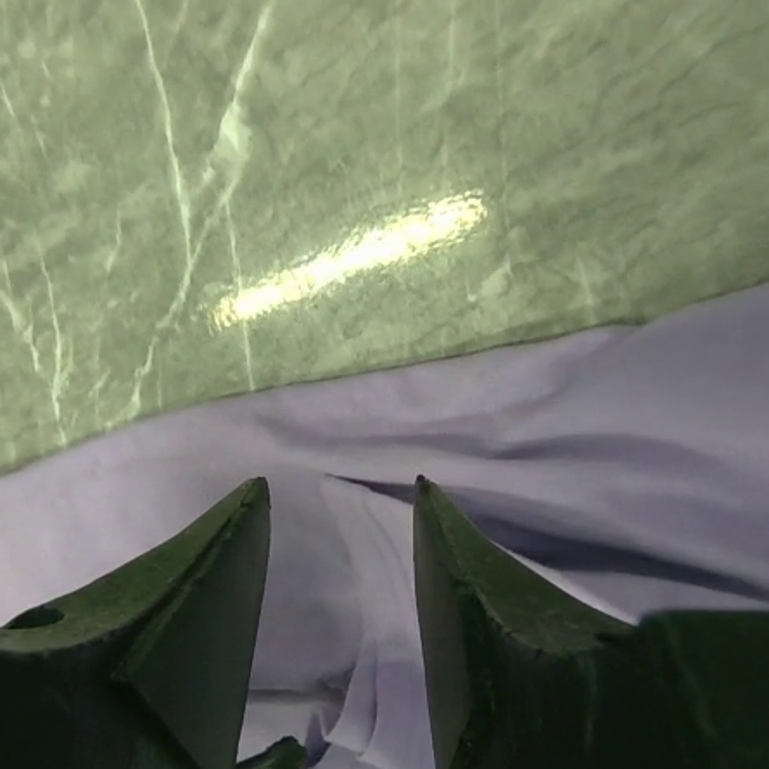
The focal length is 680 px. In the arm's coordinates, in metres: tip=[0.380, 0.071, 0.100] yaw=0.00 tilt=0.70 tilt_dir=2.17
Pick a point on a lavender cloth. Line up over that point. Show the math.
Lavender cloth: at (697, 458)
Where the gripper would land: (461, 393)
Gap right in the picture ~ 0.072 m
Gap up in the picture ~ -0.009 m
Picture right, in the arm's axes = (cos(yaw), sin(yaw)) = (cos(0.00), sin(0.00)) = (1.000, 0.000)
Picture up, in the arm's axes = (-sin(yaw), cos(yaw)) = (0.000, 1.000)
Move = gap right * picture right + gap up * picture up = 0.072 * (1.000, 0.000) + (-0.009) * (0.000, 1.000) = (0.072, -0.009) m
Target = tip + move = (0.380, 0.071) + (0.072, -0.009) = (0.452, 0.062) m
Length of the move = sqrt(0.072**2 + (-0.009)**2) = 0.073 m
Lined up to begin with (within 0.02 m)? 0.073 >= 0.02, so no
